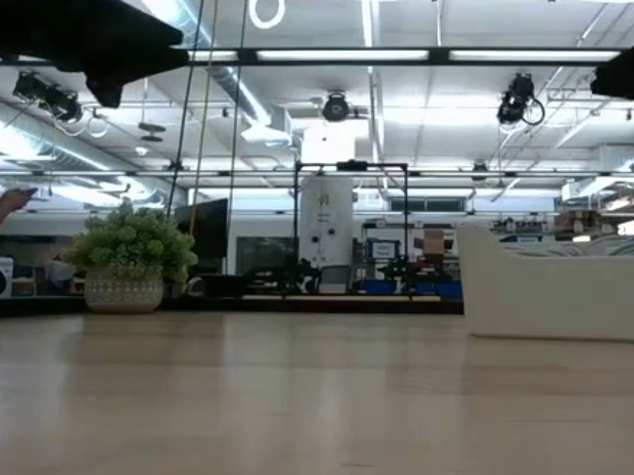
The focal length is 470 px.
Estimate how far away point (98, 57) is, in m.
0.423
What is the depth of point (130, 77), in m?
0.428
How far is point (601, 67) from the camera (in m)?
0.378
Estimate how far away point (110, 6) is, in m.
0.377
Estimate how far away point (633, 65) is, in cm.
36.6
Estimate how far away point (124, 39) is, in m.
0.376
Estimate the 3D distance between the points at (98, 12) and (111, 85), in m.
0.073
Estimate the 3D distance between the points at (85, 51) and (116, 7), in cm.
6.3
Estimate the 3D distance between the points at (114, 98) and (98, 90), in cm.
1.7
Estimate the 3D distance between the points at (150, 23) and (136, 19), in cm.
1.1
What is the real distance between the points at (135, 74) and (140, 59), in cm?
1.4
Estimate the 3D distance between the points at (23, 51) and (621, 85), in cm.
49.7
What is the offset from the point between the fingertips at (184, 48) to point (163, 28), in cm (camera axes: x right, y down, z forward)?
-0.6, -0.7, -2.4
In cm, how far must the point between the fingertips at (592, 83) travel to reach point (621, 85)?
2.7
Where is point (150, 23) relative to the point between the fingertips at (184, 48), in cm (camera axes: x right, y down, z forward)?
-1.5, -0.8, -2.9
